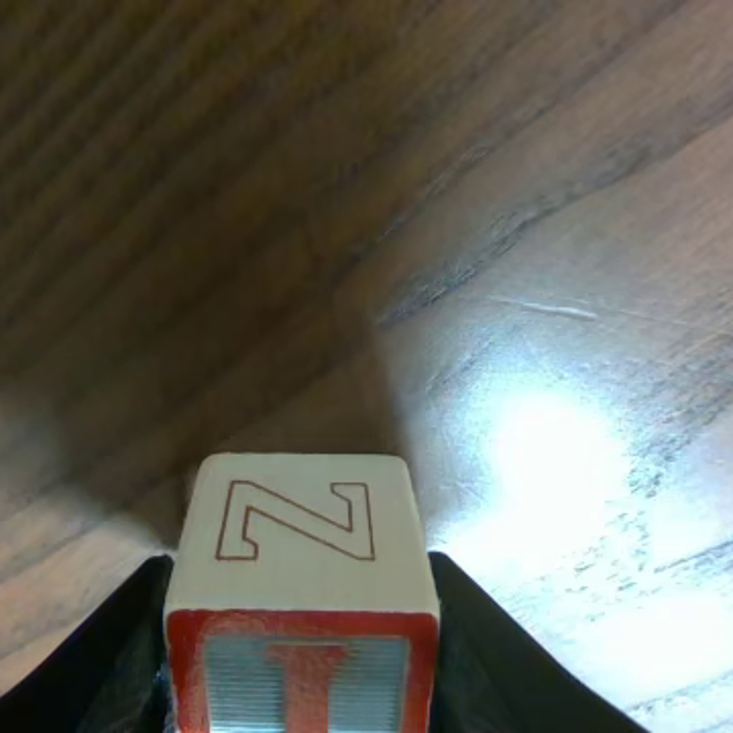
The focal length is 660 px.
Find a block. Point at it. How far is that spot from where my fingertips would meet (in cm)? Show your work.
Where the fingertips would meet: pixel (288, 606), depth ≈ 9.5 cm
Block: pixel (302, 607), depth ≈ 7.2 cm
Forward = object depth − fingertip depth = 7.2 − 9.5 = -2.3 cm
Right of the fingertips ≈ 0.2 cm
Down from the fingertips ≈ -0.8 cm
Straight-line distance = √(forward² + right² + down²) = √((-2.3)² + 0.2² + (-0.8)²) = 2.4 cm
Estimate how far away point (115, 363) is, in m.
0.09
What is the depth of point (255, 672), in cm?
7.5
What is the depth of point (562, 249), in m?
0.08
